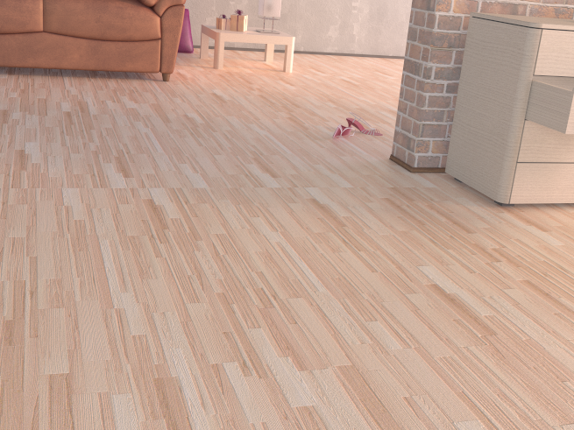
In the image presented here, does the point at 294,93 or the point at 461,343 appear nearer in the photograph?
the point at 461,343

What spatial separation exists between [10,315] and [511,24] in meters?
1.82

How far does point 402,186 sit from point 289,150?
0.58 metres

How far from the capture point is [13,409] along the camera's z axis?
4.16 feet

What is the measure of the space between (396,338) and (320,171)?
1339 mm

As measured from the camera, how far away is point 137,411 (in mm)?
1294

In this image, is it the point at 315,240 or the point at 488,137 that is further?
the point at 488,137

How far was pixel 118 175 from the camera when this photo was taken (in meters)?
2.62

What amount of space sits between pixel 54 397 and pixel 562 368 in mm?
989

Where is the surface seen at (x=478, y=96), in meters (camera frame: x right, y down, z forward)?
(0.67, -0.42, 2.75)

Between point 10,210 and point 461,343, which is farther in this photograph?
point 10,210

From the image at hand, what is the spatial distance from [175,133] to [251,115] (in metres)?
0.62

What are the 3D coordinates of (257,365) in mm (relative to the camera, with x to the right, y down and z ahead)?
(-57, 288, 1476)

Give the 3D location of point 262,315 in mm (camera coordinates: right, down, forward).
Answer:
(-53, 219, 1685)

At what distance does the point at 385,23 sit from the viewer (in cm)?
665

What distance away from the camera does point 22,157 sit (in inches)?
107

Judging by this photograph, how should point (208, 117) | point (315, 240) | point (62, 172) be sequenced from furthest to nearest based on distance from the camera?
point (208, 117) → point (62, 172) → point (315, 240)

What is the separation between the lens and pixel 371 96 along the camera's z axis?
184 inches

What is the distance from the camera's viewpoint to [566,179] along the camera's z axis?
2669 mm

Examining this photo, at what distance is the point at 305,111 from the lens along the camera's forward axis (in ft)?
13.2

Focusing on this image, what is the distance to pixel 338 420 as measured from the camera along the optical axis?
4.33 ft

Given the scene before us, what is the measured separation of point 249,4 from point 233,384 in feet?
17.3

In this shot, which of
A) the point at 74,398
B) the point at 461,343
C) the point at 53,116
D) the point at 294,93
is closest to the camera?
the point at 74,398
